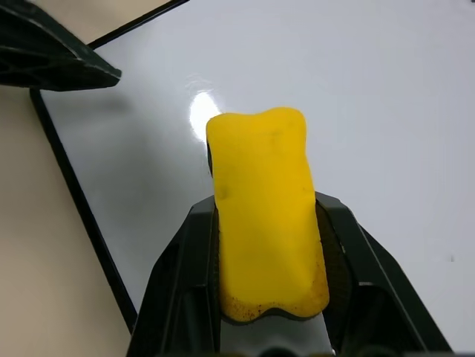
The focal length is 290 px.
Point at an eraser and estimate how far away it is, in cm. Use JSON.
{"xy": [265, 216], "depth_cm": 7.9}
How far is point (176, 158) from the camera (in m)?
0.12
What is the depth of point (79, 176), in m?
0.11
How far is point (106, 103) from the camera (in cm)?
12.3
